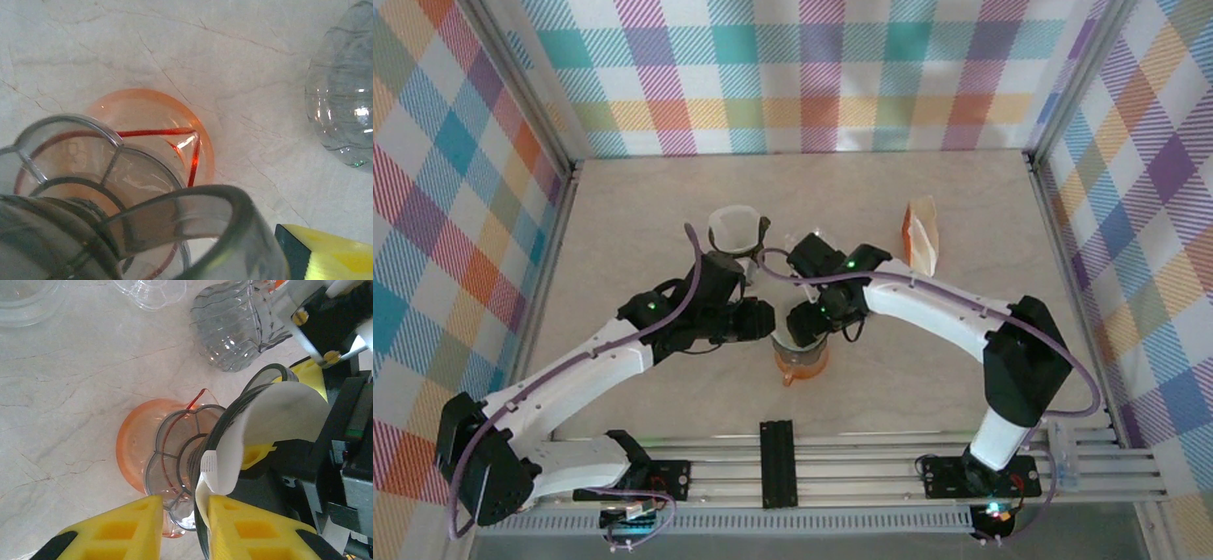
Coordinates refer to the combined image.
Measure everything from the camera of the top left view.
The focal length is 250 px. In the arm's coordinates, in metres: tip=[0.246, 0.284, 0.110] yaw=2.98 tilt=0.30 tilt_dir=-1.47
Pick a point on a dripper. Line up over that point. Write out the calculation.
Dripper: at (68, 148)
Where the gripper would land: (188, 167)
Offset right in the image ~ -0.043 m
Offset up in the image ~ 0.032 m
Image right, in the arm's axes = (cos(yaw), sin(yaw)) = (cos(2.98), sin(2.98)) = (-0.987, 0.161)
Image up, in the arm's axes = (-sin(yaw), cos(yaw)) = (-0.161, -0.987)
Move = offset right * image right + offset up * image up = -0.043 * (-0.987, 0.161) + 0.032 * (-0.161, -0.987) = (0.037, -0.039) m
Target = tip + move = (0.246, 0.284) + (0.037, -0.039) = (0.283, 0.245) m
Distance to move = sqrt(0.037**2 + (-0.039)**2) = 0.054 m
Lined up already (within 0.02 m)? 0.054 >= 0.02, so no
